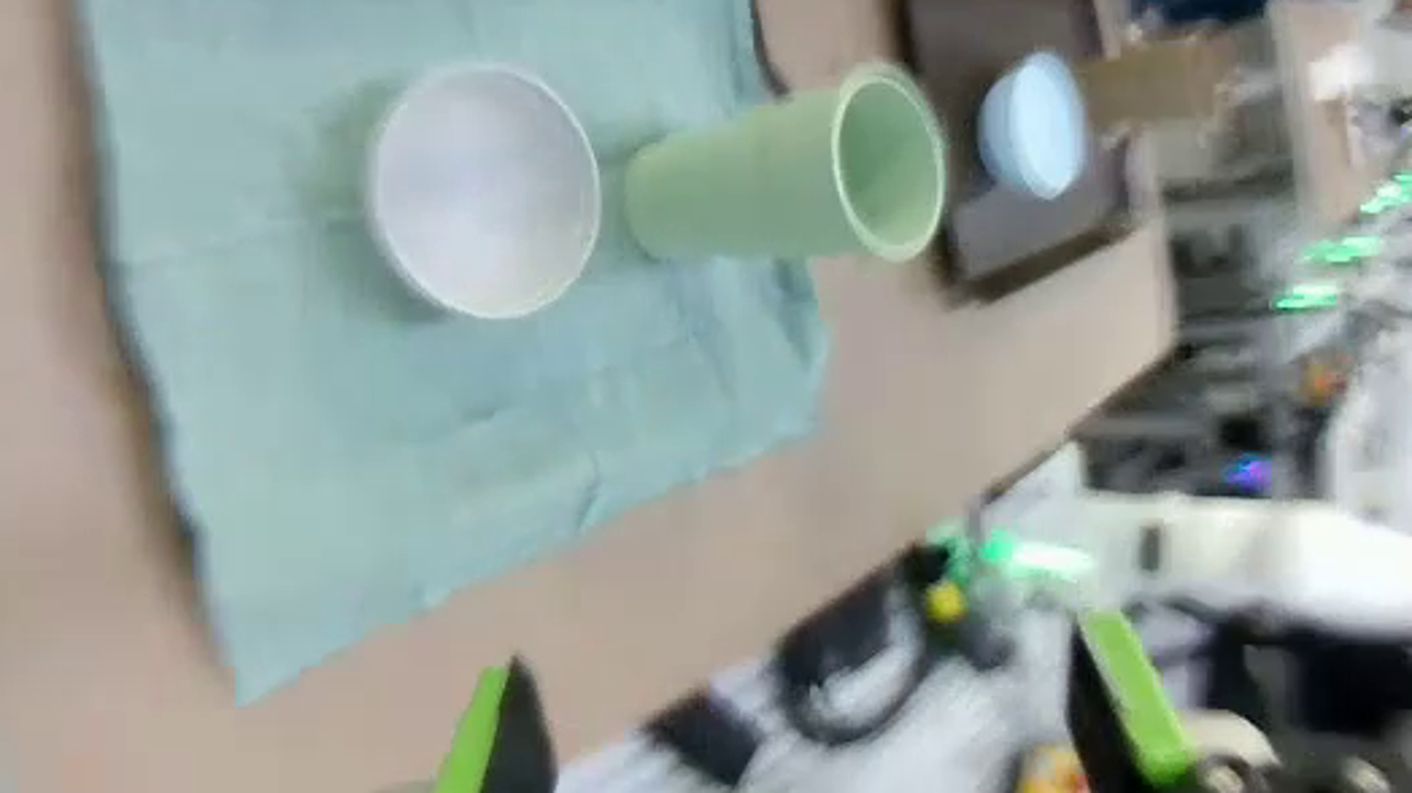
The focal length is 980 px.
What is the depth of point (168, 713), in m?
0.36
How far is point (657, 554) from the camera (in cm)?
61.8
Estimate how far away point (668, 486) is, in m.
0.59
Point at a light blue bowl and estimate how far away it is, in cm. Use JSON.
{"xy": [1032, 130], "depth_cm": 84.5}
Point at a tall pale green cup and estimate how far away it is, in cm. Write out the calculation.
Pixel: (822, 171)
Edges: (785, 98), (785, 257)
Apparent span = 257 - 98 = 159 px
Actual span ≈ 7.9 cm
Distance = focal length · actual span / apparent span = 980 · 7.9 / 159 = 48.7 cm
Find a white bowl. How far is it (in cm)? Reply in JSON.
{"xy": [487, 209], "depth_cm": 48.2}
